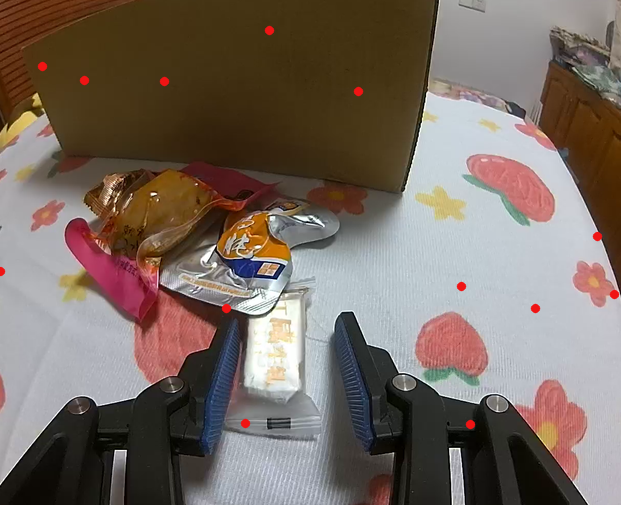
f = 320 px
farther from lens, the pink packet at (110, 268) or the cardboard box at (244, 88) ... the cardboard box
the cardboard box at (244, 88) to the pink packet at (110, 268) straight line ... 0.116 metres
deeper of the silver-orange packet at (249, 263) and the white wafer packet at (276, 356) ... the silver-orange packet
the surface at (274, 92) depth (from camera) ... 0.149 metres
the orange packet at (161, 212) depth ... 0.131 metres
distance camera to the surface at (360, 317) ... 0.133 metres
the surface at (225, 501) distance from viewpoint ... 0.082 metres
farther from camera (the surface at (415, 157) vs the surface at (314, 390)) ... the surface at (415, 157)
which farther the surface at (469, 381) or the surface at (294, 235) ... the surface at (294, 235)
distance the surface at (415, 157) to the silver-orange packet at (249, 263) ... 0.149 metres
